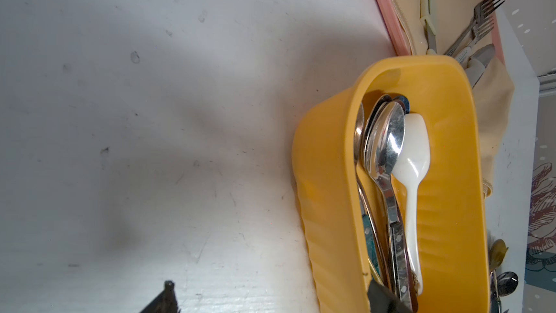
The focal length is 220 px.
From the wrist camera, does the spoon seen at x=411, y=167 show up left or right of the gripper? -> Right
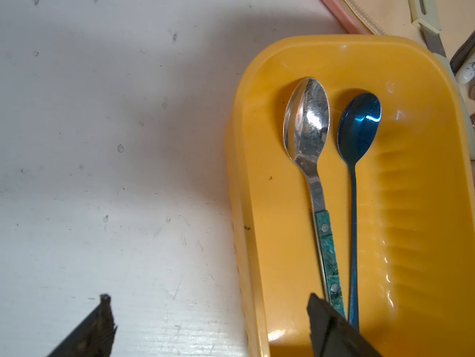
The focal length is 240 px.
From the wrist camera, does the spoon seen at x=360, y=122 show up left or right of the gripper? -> Right
